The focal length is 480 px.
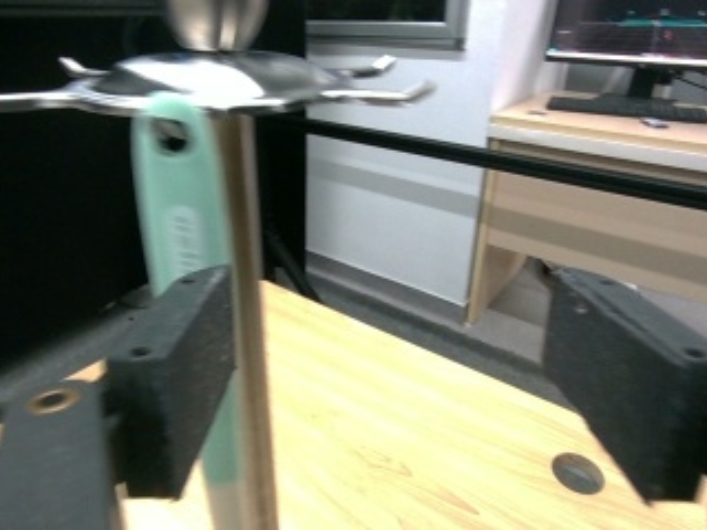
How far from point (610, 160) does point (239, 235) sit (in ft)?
4.368

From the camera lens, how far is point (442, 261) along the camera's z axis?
1.712 meters

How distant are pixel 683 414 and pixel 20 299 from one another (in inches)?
68.05

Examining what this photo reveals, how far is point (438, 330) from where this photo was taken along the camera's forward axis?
1724 mm

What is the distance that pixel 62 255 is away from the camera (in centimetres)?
151.1

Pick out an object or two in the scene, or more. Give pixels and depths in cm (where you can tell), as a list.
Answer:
- pole (246,332): 18.7 cm
- utensil (180,210)

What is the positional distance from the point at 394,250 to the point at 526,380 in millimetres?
652

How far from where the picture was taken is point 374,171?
173.8 cm

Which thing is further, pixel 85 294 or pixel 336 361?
pixel 85 294

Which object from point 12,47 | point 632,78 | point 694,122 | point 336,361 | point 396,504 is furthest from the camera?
point 632,78

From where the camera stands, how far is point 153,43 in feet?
4.767

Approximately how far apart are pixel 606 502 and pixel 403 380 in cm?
24.5

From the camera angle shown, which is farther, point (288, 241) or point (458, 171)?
point (288, 241)

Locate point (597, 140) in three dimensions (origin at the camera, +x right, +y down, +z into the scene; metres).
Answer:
(0.637, -0.326, 1.253)

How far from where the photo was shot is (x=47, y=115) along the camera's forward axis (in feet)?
4.388

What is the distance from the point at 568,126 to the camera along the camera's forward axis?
4.315ft

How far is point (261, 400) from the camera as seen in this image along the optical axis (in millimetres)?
208

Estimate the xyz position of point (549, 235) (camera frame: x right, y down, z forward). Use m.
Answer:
(0.598, -0.091, 1.471)
